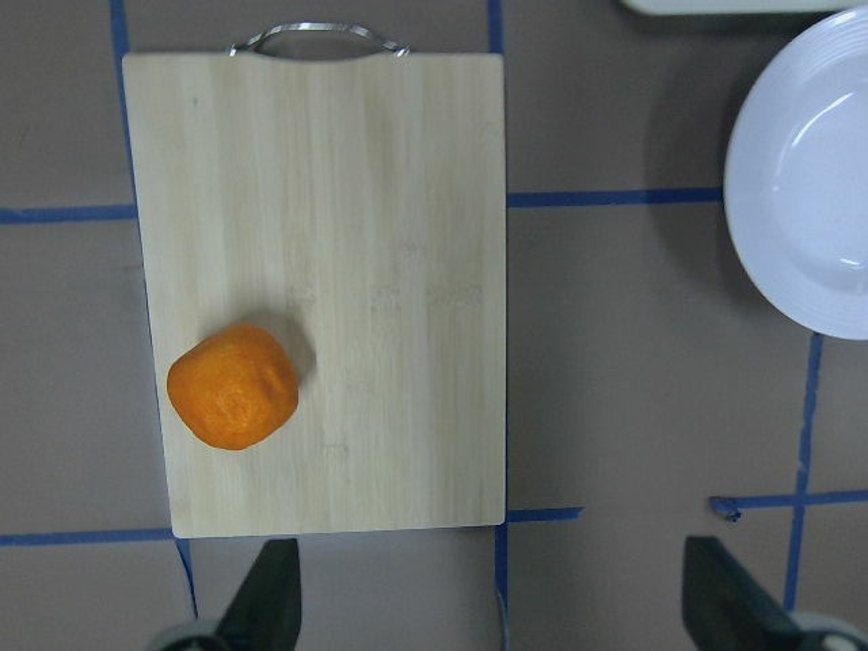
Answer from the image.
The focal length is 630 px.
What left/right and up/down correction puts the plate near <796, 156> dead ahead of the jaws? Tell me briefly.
I'd say 207 mm to the right and 136 mm up.
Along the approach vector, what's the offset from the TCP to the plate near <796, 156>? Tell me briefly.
About 245 mm.
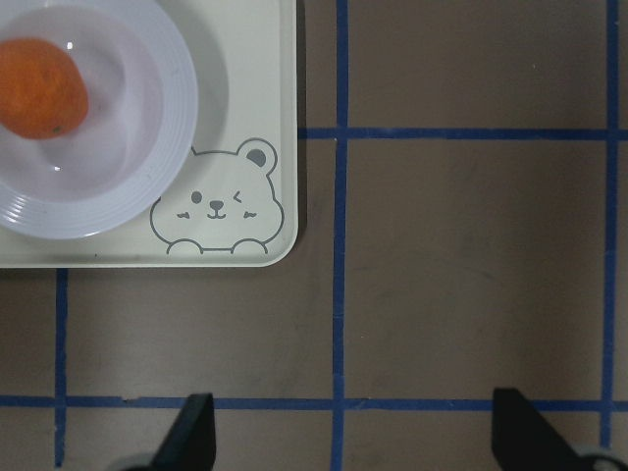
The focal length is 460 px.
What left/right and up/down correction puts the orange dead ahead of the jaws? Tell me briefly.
I'd say 218 mm to the left and 136 mm up.
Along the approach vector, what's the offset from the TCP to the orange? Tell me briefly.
About 199 mm.
